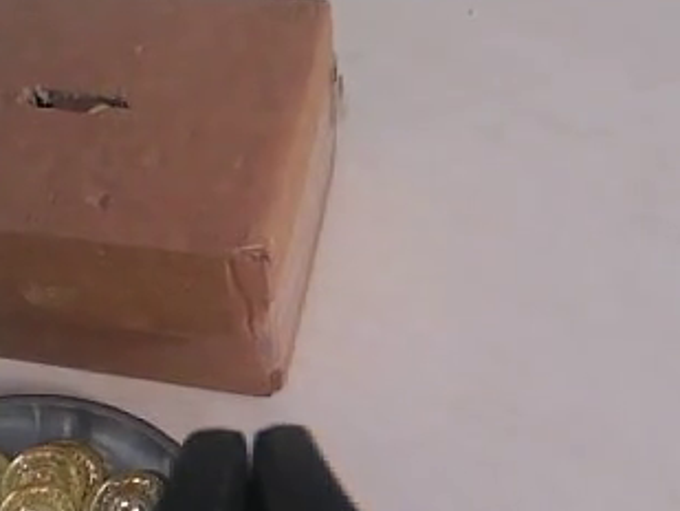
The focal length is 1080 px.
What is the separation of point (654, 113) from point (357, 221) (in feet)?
0.503

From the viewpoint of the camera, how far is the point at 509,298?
1.579 ft

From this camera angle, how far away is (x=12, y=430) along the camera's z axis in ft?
1.458

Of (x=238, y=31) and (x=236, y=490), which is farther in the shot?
(x=238, y=31)

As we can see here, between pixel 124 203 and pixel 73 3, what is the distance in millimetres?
111

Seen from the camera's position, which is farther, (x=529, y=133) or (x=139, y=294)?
(x=529, y=133)

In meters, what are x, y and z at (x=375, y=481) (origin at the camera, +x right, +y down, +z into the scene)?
(0.013, 0.089, 0.435)

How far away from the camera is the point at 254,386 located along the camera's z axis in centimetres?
44.9

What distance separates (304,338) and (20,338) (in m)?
0.121

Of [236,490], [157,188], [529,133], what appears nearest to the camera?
[236,490]

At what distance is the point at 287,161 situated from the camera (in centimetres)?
39.5

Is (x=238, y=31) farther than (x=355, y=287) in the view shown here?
No

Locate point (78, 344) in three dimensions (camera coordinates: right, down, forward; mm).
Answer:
(-109, 37, 445)

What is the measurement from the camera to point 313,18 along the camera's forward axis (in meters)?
0.432

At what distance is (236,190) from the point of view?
0.386 meters

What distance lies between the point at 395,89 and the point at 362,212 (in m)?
0.080

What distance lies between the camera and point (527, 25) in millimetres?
576

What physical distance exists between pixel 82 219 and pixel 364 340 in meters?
0.144

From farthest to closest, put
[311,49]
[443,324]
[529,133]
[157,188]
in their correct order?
[529,133] > [443,324] > [311,49] > [157,188]

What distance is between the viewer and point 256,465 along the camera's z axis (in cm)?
10.7

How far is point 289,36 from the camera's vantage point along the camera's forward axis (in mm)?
427

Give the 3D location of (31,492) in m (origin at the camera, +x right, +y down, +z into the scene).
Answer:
(-0.123, 0.094, 0.428)

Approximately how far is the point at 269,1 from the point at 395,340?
0.153 metres
